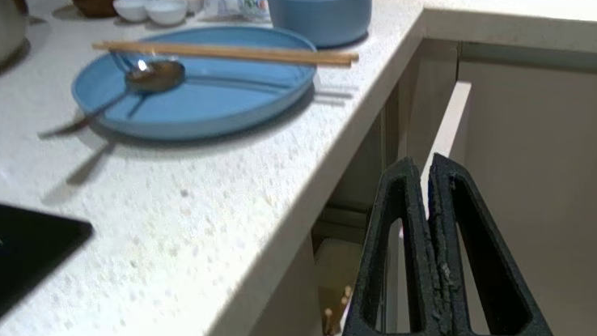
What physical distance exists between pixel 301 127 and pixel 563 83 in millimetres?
412

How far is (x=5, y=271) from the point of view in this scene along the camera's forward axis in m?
0.317

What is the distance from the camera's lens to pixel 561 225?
2.539ft

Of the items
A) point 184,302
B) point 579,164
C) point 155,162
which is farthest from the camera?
point 579,164

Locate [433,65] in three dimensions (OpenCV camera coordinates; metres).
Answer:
(0.187, -0.142, 0.712)

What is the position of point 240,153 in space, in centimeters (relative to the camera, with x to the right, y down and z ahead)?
(-4.3, -1.1, 41.2)

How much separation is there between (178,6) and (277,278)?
45.4cm

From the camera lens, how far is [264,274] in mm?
322

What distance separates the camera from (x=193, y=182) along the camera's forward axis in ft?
1.266

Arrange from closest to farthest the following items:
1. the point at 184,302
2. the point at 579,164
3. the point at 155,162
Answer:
the point at 184,302 → the point at 155,162 → the point at 579,164

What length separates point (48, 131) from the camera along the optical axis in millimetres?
467

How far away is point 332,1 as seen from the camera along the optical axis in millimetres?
540

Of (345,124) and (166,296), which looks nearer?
(166,296)

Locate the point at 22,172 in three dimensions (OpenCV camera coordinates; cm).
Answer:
(-20.3, 0.4, 41.8)

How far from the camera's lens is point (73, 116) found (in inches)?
19.15

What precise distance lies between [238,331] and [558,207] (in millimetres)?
633

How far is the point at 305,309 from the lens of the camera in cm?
47.8

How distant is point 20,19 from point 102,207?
1.088 feet

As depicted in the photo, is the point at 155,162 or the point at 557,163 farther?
the point at 557,163

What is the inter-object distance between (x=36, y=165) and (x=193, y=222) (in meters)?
0.155

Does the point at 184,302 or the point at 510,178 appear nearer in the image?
the point at 184,302

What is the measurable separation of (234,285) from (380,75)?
0.302m

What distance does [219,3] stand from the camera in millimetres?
673
